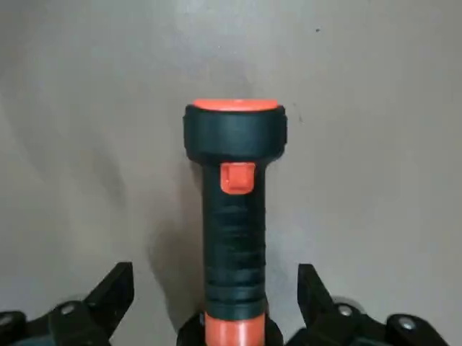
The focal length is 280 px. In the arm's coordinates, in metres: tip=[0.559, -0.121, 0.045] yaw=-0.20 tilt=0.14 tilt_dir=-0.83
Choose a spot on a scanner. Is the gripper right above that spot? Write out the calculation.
Scanner: at (235, 252)
Where the gripper would land: (217, 267)
Error right in the picture ≈ 0.008 m
Error up in the picture ≈ 0.020 m
Picture right, in the arm's axes = (cos(yaw), sin(yaw)) = (cos(-0.20), sin(-0.20)) = (0.980, -0.199)
Picture up, in the arm's axes = (-sin(yaw), cos(yaw)) = (0.199, 0.980)
Move = error right × picture right + error up × picture up = 0.008 × (0.980, -0.199) + 0.020 × (0.199, 0.980) = (0.012, 0.018) m
Goal = tip + move = (0.559, -0.121) + (0.012, 0.018) = (0.571, -0.103) m
Length of the move = √(0.012² + 0.018²) = 0.022 m
Lined up (within 0.02 m)? 0.022 ≥ 0.02, so no
